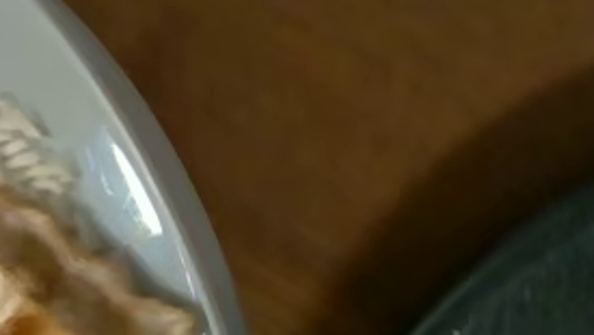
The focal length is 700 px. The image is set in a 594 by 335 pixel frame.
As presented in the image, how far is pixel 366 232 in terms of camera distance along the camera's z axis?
22.5cm

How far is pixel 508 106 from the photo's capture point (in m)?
0.222

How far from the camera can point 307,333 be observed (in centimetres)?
22.4

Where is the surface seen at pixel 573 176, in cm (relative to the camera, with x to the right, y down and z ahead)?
(8.3, 0.3, 21.6)

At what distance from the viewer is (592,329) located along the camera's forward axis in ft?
0.677

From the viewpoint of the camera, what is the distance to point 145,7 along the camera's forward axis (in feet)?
0.801

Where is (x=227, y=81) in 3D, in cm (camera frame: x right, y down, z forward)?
(-2.4, -2.9, 23.7)

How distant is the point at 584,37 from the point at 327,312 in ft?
0.382

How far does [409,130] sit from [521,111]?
0.113 ft

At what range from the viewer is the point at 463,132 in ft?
0.731

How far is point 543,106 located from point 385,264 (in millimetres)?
69

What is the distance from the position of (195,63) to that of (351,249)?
0.082 metres

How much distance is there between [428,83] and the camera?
226mm

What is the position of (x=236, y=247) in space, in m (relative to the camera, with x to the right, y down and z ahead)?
(-0.020, 0.026, 0.231)

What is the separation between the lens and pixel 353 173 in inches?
8.94

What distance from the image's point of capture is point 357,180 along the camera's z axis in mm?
227

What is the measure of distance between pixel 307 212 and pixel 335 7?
2.68 inches
